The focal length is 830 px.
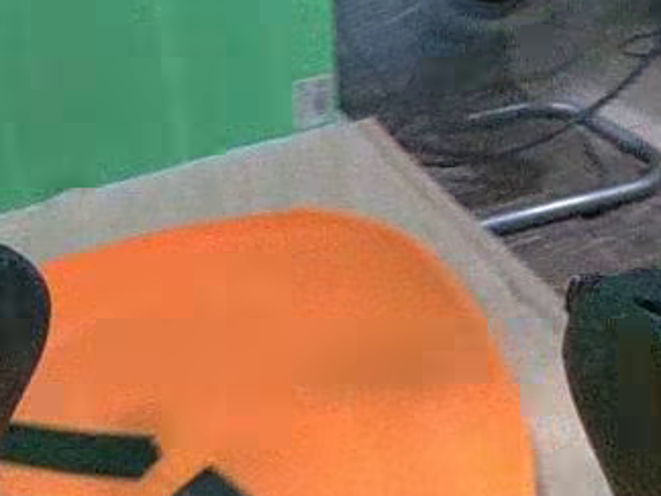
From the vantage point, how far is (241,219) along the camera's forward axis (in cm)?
34.0

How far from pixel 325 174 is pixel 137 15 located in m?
0.111

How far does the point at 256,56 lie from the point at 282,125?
0.041m

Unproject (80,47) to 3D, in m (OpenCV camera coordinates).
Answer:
(-0.110, -0.088, 0.357)

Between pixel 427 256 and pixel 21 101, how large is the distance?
0.626 feet

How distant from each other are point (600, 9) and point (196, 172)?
523 mm

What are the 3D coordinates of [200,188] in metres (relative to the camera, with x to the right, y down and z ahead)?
(-0.061, -0.027, 0.390)

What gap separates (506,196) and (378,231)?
0.536 meters

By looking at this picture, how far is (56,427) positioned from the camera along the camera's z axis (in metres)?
0.263

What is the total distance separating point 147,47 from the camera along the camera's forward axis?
0.369 m

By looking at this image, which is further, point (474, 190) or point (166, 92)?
point (474, 190)

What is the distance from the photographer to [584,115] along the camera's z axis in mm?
912

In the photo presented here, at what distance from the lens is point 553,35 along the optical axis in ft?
2.578

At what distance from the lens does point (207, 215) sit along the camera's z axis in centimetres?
37.1

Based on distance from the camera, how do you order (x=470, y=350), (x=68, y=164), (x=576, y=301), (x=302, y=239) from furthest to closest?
(x=68, y=164)
(x=302, y=239)
(x=470, y=350)
(x=576, y=301)

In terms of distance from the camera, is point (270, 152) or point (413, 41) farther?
point (413, 41)

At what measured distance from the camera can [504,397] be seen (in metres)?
0.255

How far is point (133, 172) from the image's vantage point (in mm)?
400

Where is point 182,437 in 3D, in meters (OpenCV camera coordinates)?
(-0.046, 0.059, 0.259)

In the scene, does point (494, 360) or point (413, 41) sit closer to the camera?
point (494, 360)

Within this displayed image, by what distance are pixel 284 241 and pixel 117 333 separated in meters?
0.074

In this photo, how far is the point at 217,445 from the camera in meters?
0.257

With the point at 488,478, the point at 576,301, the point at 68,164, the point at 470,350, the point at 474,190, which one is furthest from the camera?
the point at 474,190
